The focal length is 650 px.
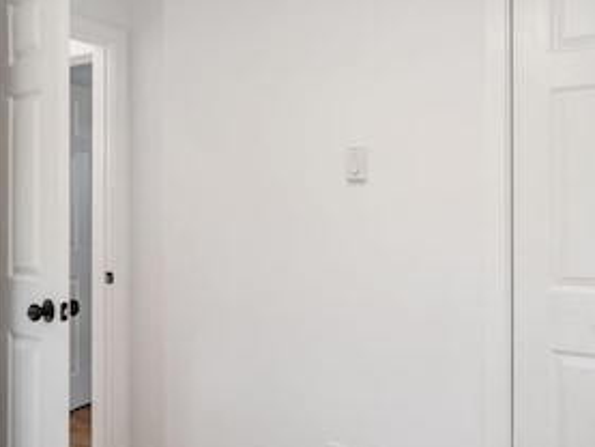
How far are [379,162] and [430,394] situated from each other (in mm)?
779

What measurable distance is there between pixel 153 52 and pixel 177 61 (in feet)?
1.39

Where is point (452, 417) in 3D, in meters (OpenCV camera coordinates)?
(0.49, 0.61, 2.07)

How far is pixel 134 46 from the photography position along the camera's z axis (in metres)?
3.18

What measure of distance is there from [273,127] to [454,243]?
0.84 metres

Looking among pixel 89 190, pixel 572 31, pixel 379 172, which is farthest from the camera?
pixel 89 190

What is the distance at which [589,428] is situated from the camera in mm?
1863

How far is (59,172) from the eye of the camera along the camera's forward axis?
2.02 m

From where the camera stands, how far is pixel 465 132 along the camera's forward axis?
2007mm

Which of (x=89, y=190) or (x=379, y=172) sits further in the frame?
(x=89, y=190)

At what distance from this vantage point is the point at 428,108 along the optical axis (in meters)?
2.08

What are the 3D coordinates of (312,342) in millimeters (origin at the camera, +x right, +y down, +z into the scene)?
(61, 428, 2387)

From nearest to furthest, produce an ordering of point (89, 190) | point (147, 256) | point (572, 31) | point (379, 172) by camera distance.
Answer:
point (572, 31), point (379, 172), point (147, 256), point (89, 190)

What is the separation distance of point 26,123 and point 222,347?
1.10 m

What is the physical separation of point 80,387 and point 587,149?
356cm

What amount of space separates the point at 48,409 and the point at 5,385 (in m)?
0.31

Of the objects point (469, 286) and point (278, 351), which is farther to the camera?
point (278, 351)

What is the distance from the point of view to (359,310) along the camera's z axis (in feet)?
7.45

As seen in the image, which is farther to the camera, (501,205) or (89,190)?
(89,190)

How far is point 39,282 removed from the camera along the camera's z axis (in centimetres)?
211

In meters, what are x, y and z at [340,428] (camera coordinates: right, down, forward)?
(0.16, 0.72, 2.33)

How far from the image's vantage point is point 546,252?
1.91 meters

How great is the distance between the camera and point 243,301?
2.57 metres
